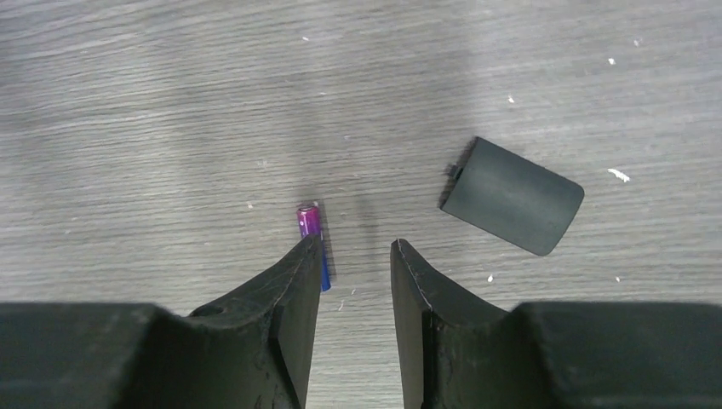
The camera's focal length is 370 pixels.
Question: From the camera, how far is the purple battery at pixel (309, 220) in centimeters?
Answer: 18.2 centimeters

Question: Can you tell me whether the spot at (8, 252) or the dark battery cover at pixel (511, 196) is closer to the camera?
Answer: The dark battery cover at pixel (511, 196)

Question: Give me the depth of the spot at (337, 192). (in centimeters)
Answer: 18.3 centimeters

Question: Tell me the distance from the camera to the spot at (297, 158). (in centimeters)
Answer: 18.2 centimeters

Question: Looking at this photo, would you say the spot at (484, 192) is nearer to the camera than the spot at (106, 353)? Return a boolean.
Answer: False

Question: Next, the distance between the spot at (451, 223) and the purple battery at pixel (309, 220). (in centimeters)
Answer: 7.0 centimeters

Question: Tell me how far into the scene the spot at (665, 87) sits, measured from the camera. (in centimeters)
Answer: 16.0 centimeters

Question: how far away is the spot at (484, 192) from the dark battery cover at pixel (511, 196)
(in centimeters)
Answer: 1.2 centimeters

